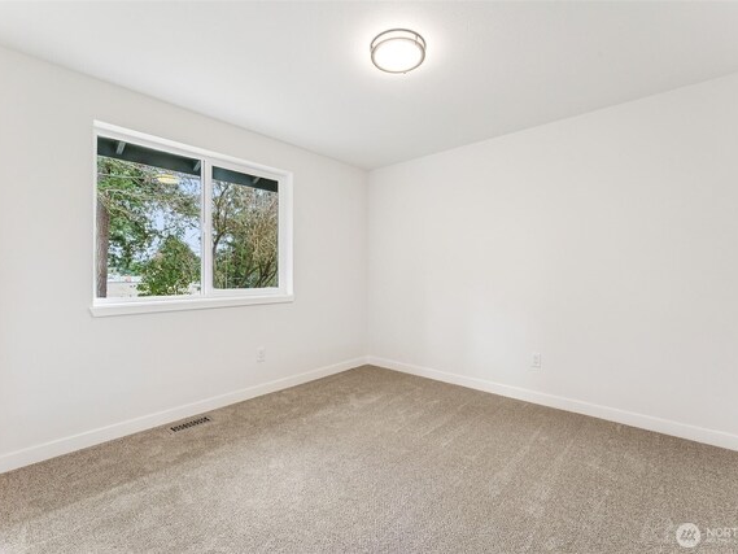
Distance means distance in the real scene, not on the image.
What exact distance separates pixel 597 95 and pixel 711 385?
81.3 inches

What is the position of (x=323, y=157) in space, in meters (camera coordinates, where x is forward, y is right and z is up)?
(4.12, -0.47, 1.24)

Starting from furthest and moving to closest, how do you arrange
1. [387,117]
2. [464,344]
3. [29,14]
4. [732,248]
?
[464,344] > [387,117] > [732,248] > [29,14]

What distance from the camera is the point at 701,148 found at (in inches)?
98.6

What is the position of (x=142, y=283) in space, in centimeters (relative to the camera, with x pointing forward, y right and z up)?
(293, -165, -5)

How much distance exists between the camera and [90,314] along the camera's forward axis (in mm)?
2573

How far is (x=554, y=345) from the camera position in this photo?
3162 millimetres

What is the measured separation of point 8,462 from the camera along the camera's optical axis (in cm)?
226

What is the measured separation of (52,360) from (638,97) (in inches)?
165

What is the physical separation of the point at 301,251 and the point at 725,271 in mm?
3280

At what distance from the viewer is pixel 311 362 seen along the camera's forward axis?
13.1ft

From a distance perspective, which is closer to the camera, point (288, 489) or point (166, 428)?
point (288, 489)

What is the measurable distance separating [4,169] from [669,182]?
161 inches

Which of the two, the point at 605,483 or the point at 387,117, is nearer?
the point at 605,483

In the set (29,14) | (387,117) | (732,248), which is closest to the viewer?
(29,14)

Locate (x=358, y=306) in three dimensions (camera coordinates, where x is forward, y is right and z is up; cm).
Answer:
(454, -11, -34)

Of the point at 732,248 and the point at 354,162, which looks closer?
the point at 732,248

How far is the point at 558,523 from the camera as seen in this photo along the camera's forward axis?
177 centimetres

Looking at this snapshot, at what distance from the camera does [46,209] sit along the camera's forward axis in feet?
7.90

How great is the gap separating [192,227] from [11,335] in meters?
1.33

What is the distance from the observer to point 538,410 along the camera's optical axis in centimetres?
309

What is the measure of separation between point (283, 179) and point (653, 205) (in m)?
3.08

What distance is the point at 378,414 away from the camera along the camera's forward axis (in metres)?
3.04
